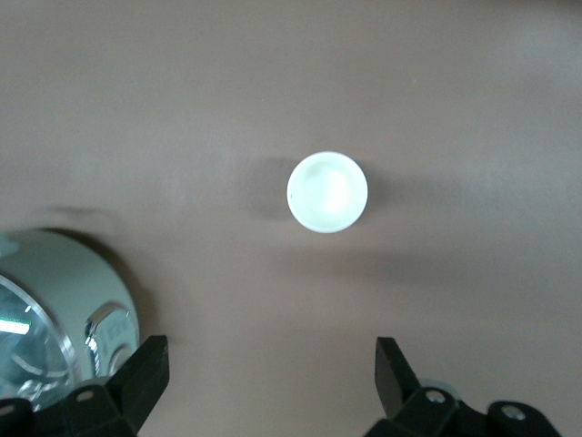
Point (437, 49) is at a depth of 0.40 m.
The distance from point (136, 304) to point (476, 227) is 0.43 m.
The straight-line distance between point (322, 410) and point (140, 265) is 0.30 m.
